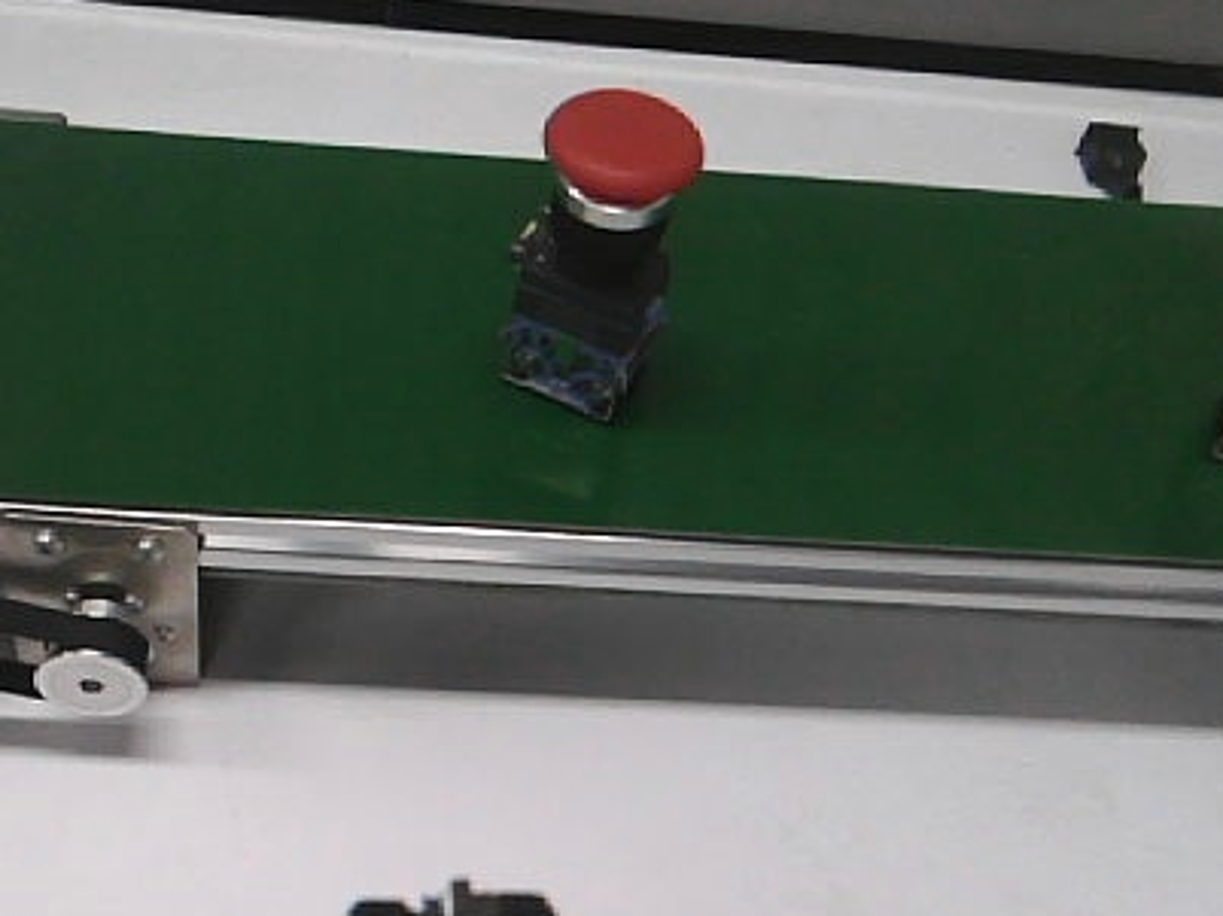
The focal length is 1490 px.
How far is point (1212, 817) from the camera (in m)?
0.424
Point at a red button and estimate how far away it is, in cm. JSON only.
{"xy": [625, 144], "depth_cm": 34.8}
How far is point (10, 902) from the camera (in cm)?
37.6
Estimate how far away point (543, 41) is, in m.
0.625
